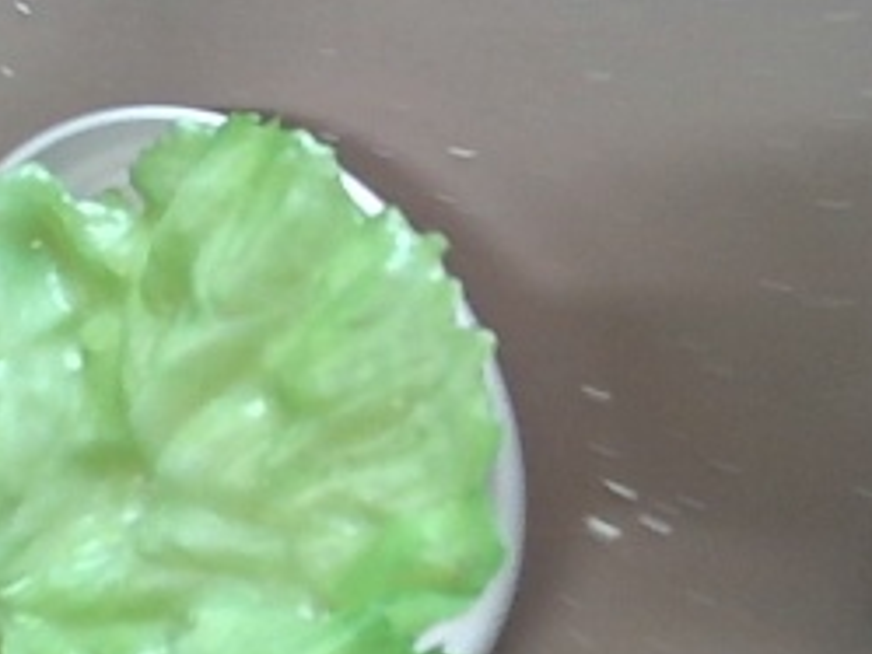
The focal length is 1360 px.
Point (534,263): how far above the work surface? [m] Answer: It's 0.000 m up.
